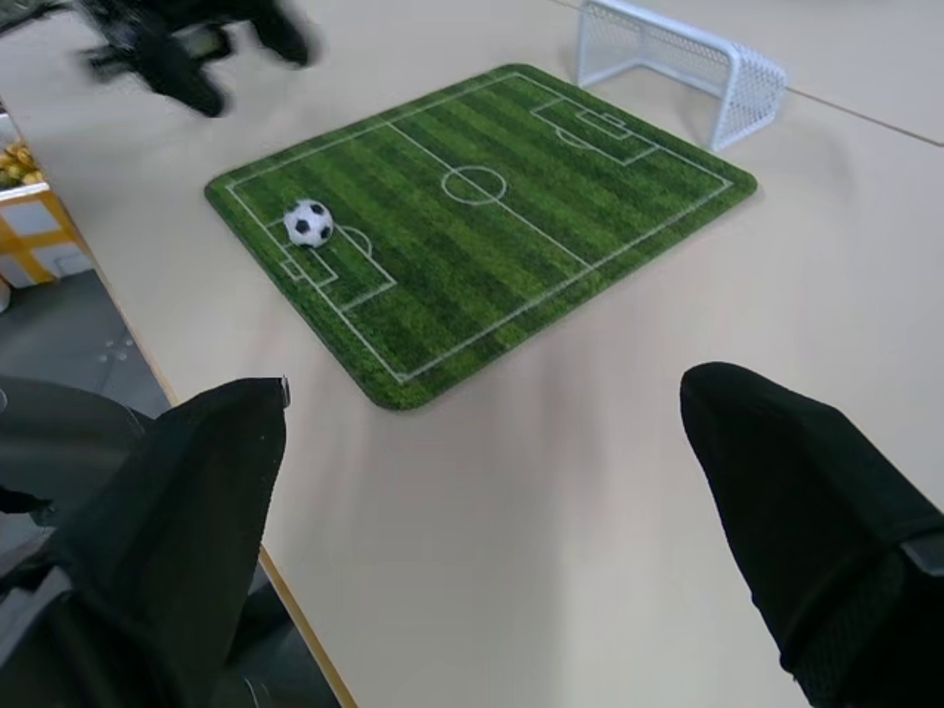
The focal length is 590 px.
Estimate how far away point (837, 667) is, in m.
0.066
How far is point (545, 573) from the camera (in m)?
0.177
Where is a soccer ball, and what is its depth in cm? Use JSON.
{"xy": [310, 224], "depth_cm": 27.6}
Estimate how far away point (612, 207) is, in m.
0.293
